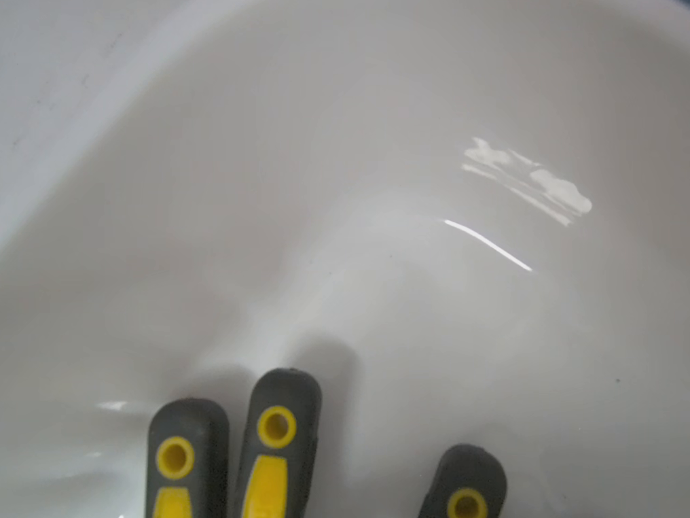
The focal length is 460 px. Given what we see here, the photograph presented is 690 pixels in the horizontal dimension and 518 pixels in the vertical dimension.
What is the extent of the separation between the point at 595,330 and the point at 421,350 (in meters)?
0.04

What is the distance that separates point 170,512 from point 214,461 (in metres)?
0.01

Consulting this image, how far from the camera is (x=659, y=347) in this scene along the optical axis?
4.10 inches

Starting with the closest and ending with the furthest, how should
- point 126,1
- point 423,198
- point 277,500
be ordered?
point 277,500 → point 423,198 → point 126,1

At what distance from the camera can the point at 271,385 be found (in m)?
0.10

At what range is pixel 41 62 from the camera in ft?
0.47

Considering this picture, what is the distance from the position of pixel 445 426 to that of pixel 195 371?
62mm

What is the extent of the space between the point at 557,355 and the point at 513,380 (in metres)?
0.01

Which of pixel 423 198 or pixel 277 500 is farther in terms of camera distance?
pixel 423 198

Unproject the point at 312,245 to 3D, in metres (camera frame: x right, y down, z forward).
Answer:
(-0.008, -0.003, 0.115)

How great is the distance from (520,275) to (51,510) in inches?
4.85

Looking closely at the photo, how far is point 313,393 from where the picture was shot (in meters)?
0.10

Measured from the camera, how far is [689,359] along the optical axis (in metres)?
0.10

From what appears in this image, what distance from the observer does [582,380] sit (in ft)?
0.35

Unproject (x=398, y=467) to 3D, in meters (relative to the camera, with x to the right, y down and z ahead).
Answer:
(0.013, 0.047, 0.106)

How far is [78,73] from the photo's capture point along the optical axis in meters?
0.14

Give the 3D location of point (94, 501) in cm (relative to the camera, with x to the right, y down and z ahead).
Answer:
(-5.9, 5.3, 10.6)

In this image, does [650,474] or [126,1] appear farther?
[126,1]

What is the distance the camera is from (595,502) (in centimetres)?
10.1

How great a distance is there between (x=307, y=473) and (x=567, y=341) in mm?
68

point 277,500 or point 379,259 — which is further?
point 379,259

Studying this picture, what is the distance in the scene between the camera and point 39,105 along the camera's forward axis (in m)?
0.14

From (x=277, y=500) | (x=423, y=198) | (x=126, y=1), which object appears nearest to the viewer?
(x=277, y=500)
